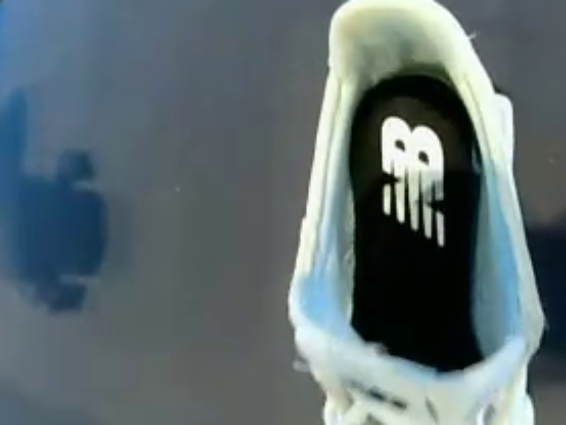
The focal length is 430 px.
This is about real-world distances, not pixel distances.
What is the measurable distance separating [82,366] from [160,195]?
16.7cm

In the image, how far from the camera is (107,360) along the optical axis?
31.9cm

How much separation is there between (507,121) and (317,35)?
0.133m

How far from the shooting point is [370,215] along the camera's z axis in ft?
0.570

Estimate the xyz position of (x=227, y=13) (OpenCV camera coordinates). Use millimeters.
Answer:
(-50, -148, 301)

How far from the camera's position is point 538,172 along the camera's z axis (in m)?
0.205

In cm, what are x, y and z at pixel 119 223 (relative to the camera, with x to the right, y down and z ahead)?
(-12.9, 0.5, 32.1)

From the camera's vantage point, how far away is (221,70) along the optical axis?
0.968ft

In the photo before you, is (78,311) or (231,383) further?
(78,311)

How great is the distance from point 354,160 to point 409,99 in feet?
0.111

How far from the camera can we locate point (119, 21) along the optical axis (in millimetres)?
354

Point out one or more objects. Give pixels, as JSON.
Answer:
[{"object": "white shoe", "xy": [415, 238]}]

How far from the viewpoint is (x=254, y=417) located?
0.854ft

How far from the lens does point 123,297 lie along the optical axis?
31.4 centimetres

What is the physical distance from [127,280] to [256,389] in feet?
0.422

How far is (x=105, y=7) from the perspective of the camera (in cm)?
36.8

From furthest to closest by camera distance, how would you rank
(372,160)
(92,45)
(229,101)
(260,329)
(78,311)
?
1. (92,45)
2. (78,311)
3. (229,101)
4. (260,329)
5. (372,160)

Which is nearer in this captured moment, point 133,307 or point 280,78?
point 280,78
